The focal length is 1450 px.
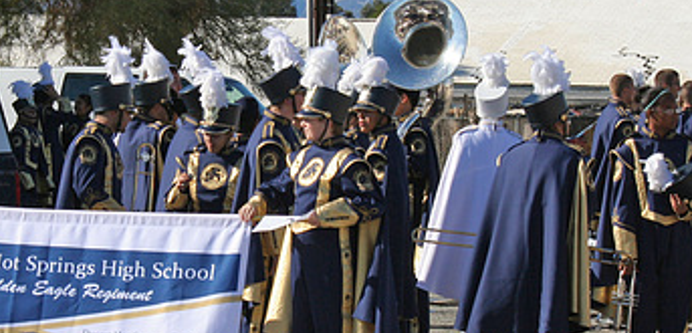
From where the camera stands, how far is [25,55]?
30812 mm

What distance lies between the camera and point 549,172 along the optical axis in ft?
28.1

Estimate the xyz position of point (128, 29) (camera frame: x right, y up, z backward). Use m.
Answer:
(-4.26, 2.68, -28.15)

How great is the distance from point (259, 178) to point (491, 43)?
25.4 meters

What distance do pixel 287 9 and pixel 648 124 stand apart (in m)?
24.7

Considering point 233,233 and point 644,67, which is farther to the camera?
point 644,67

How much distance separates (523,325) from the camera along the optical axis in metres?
8.51

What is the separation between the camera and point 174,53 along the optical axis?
30168mm

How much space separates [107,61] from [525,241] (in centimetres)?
398

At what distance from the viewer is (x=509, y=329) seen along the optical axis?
854 cm

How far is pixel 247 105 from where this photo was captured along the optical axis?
10088 mm

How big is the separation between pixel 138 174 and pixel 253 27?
20.3 meters

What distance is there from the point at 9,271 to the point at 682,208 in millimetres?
4328

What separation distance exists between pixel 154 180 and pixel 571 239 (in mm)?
3616

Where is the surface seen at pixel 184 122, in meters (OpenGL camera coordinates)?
(-1.15, 0.32, -10.33)

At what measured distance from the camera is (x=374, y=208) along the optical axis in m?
7.68

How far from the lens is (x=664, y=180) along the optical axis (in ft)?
31.1

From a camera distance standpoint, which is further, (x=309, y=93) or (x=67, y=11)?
(x=67, y=11)

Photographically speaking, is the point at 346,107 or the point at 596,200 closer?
the point at 346,107

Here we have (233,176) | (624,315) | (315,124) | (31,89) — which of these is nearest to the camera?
(315,124)

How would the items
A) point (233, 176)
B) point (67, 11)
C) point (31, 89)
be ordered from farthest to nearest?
point (67, 11)
point (31, 89)
point (233, 176)

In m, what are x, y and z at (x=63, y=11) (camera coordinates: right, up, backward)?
(-5.71, 3.14, -29.07)

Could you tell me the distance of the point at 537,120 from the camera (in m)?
8.71
